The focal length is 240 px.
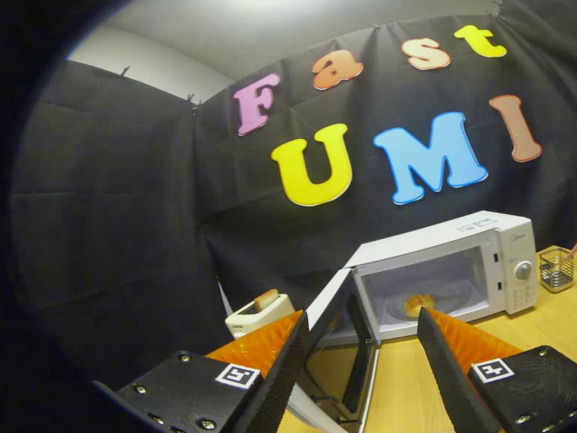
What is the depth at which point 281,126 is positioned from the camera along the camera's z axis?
951 millimetres

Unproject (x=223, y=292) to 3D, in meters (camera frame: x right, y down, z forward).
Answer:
(-0.314, 0.380, 1.023)

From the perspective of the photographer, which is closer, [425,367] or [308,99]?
[425,367]

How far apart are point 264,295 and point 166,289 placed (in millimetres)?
446

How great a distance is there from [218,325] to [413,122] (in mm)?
1174

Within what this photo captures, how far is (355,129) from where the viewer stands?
31.40 inches

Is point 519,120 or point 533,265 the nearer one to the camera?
point 533,265

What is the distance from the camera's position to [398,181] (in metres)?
0.72

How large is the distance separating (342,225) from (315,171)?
246 mm

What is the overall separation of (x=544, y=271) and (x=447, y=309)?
0.32 m

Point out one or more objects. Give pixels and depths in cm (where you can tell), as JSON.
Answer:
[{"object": "white microwave", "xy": [473, 253]}, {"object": "white toaster", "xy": [256, 314], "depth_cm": 52.9}, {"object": "small wire basket", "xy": [556, 269]}]

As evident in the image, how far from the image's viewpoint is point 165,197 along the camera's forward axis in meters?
0.91

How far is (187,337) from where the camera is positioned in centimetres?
75.1

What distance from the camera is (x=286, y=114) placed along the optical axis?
37.19 inches

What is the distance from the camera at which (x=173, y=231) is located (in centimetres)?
89.7

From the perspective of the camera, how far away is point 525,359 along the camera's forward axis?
0.123 ft

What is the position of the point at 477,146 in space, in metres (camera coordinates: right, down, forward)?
(0.599, -0.278, 0.580)

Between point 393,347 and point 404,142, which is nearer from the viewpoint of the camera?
point 393,347
